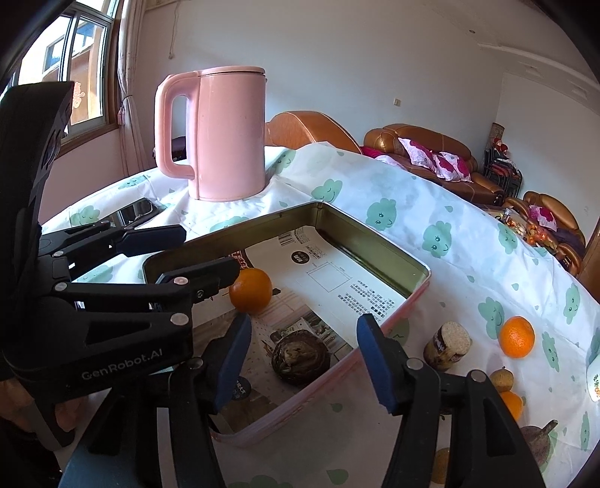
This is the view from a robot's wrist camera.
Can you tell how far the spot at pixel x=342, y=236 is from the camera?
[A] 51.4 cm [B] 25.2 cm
[B] 25.2 cm
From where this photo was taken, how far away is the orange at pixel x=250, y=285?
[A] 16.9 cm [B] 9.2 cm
[A] 16.9 cm
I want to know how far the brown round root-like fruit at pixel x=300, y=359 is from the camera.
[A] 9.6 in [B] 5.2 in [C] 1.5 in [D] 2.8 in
[B] 5.2 in
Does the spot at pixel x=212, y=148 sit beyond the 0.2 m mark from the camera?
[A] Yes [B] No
[A] Yes
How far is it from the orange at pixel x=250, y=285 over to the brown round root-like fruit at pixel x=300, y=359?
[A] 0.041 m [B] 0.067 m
[B] 0.067 m
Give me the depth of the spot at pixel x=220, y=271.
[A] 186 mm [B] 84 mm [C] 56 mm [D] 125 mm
[D] 125 mm
